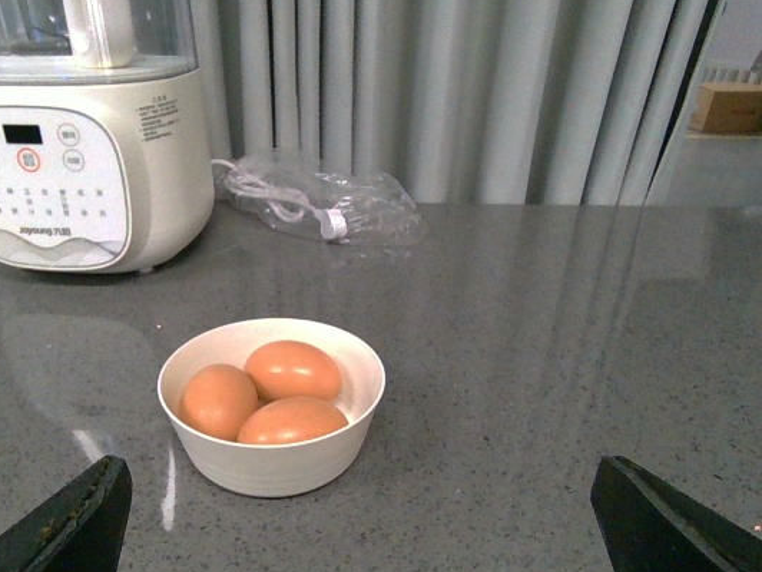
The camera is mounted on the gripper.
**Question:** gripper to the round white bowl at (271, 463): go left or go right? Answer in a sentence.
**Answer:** The answer is left.

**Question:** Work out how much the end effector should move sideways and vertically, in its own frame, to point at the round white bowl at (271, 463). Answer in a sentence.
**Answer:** Move the gripper 2.4 centimeters left and 11.1 centimeters down.

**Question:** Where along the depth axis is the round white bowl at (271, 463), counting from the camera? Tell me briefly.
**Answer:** Roughly 26.5 centimeters.

